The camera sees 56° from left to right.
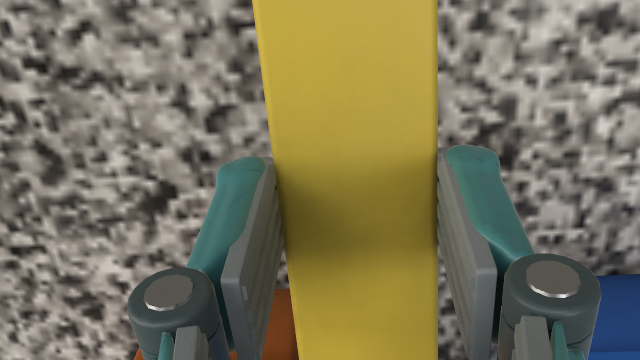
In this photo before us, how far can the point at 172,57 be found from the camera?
213 mm

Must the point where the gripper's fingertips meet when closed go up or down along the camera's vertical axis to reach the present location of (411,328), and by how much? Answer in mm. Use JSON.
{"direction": "down", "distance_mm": 28}

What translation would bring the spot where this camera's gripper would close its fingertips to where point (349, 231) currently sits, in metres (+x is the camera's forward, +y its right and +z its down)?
(0.010, -0.001, 0.001)

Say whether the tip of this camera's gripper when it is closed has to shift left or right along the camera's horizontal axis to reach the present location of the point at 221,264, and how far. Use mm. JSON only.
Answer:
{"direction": "left", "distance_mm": 27}

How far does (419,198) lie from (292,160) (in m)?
0.03

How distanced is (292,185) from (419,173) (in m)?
0.03

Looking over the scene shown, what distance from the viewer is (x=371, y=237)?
5.77 inches

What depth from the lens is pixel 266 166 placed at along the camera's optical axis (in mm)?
139

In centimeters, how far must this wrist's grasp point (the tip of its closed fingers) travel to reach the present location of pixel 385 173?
1.5

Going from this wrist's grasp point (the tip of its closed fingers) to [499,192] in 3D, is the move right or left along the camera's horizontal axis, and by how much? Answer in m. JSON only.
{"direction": "right", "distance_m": 0.028}

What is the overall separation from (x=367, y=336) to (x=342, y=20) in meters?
0.08

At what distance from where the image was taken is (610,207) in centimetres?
23.2

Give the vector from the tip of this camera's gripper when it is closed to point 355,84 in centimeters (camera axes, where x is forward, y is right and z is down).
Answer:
(-0.6, -0.1, -3.2)

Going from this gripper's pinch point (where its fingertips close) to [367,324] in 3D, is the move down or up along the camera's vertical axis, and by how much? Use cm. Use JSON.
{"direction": "down", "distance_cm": 2.7}

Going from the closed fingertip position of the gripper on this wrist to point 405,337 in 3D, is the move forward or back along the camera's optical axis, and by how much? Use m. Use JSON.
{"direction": "forward", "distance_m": 0.024}

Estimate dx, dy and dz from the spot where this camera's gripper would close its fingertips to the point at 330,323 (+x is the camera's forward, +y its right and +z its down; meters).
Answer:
(0.023, -0.006, 0.027)

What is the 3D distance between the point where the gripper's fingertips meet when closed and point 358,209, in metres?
0.009

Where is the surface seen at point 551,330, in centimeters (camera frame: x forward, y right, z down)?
(9.4, 3.6, 2.3)

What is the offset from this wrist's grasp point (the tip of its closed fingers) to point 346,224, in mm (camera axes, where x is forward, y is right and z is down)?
(10, -2, 0)

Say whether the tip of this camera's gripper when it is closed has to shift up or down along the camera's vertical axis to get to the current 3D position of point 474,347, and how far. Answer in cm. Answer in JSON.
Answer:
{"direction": "down", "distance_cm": 2.0}
